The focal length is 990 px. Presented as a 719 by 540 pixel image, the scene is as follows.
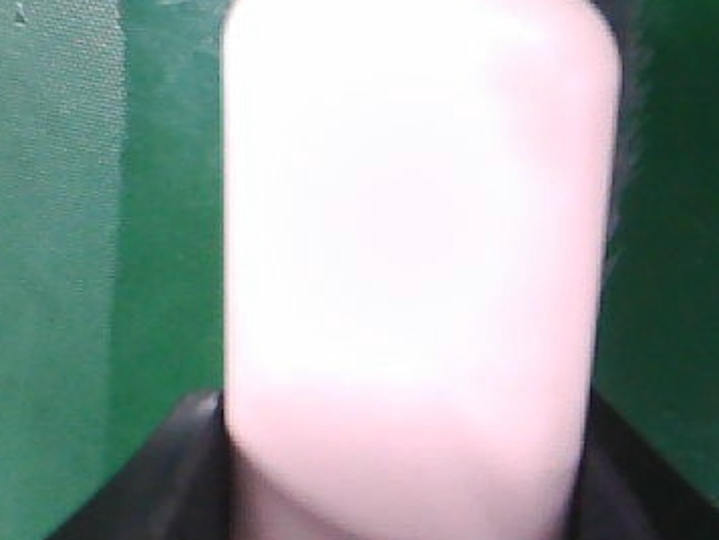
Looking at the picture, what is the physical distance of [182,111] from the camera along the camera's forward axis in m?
0.222

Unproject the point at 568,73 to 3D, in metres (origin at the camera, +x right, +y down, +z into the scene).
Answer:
(0.020, -0.019, 0.094)

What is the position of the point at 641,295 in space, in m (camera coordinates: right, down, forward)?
(0.061, 0.005, 0.213)

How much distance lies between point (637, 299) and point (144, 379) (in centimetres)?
12.0

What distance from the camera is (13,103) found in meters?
0.231

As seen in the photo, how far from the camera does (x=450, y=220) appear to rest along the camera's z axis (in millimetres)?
96

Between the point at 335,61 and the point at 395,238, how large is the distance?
1.8 centimetres

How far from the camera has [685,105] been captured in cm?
19.8

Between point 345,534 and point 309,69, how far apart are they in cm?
4.3

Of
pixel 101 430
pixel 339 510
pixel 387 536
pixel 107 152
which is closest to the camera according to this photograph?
pixel 339 510

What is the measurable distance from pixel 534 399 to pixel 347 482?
0.022m

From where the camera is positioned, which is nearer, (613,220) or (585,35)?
(585,35)

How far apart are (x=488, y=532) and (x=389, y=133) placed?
37 millimetres

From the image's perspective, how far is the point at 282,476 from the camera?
10.8cm

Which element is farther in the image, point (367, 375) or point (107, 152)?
point (107, 152)

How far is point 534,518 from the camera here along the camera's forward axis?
0.106m

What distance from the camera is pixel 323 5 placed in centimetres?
9.4

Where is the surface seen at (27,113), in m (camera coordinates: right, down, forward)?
(-0.076, -0.036, 0.231)

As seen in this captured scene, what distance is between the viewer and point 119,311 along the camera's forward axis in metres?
0.243

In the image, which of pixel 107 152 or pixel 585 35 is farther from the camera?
pixel 107 152

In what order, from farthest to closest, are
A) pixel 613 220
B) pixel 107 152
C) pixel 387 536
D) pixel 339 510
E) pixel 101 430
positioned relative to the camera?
1. pixel 101 430
2. pixel 107 152
3. pixel 613 220
4. pixel 387 536
5. pixel 339 510

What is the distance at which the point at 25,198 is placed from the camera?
0.784ft

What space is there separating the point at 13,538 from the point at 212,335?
8.8cm
